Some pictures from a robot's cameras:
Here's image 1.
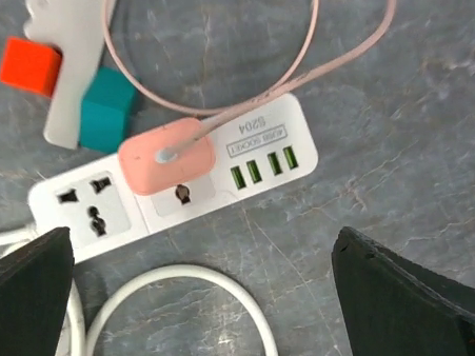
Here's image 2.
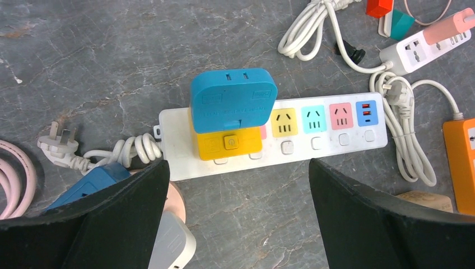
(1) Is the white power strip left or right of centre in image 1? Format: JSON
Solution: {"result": "left"}
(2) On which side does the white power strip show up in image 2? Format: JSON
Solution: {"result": "right"}
